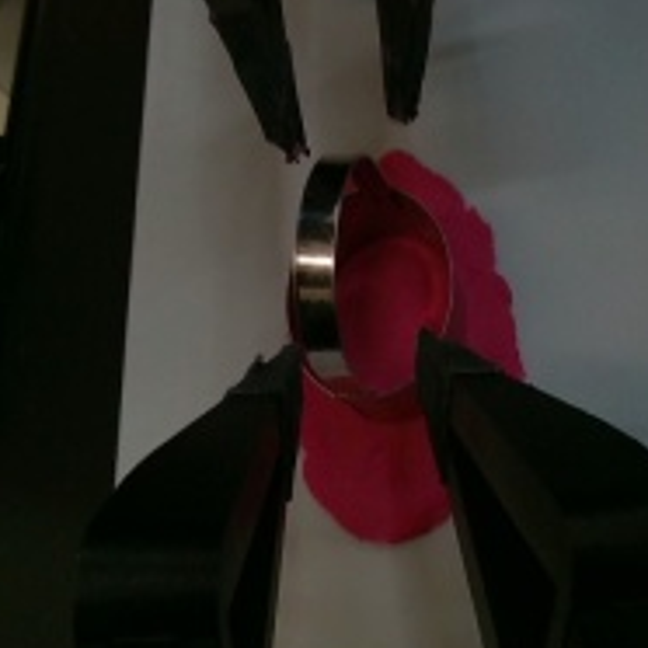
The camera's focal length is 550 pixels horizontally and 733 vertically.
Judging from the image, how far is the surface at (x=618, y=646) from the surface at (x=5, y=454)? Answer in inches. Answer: About 10.9 in apart.
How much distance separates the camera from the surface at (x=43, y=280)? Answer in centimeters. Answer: Roughly 27.9 cm from the viewpoint.
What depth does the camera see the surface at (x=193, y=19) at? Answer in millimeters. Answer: Estimated at 277 mm.
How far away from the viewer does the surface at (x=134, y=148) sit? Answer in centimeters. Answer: 27.4 cm.
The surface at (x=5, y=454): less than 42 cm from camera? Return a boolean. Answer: True
